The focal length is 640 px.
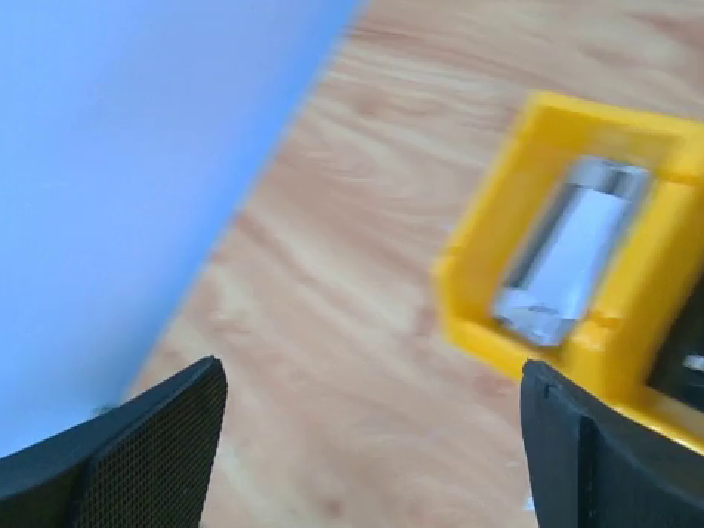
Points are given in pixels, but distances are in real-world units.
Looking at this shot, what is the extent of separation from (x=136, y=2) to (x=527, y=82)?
38.3 centimetres

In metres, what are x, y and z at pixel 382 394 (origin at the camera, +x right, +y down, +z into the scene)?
(0.026, 0.106, 0.513)

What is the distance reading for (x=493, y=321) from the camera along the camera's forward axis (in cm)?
45.3

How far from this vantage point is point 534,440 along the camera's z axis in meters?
0.128

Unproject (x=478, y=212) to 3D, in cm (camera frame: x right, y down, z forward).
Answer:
(8.4, -3.4, 41.9)

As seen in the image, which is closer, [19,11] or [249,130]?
[19,11]

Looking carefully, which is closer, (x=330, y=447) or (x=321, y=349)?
(x=330, y=447)

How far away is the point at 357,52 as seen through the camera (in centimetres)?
70.7

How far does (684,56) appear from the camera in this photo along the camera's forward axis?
445 mm

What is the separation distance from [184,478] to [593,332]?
0.881 ft

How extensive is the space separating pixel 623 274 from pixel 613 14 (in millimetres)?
270

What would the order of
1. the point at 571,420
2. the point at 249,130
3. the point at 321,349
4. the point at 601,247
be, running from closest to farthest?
the point at 571,420 < the point at 601,247 < the point at 321,349 < the point at 249,130

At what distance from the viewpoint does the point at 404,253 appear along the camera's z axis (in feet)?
1.818

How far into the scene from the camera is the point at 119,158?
0.687 metres

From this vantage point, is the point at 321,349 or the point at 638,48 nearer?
the point at 638,48

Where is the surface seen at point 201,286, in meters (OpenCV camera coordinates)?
(-0.170, 0.026, 0.741)

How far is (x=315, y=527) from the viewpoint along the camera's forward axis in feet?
1.666

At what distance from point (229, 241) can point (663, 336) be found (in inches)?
19.52

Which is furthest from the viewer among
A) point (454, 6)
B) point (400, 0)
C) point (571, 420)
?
point (400, 0)

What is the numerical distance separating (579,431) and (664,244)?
271 mm

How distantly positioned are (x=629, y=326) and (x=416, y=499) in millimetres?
211

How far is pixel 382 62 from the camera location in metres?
0.671

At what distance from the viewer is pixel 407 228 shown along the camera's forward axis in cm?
56.2
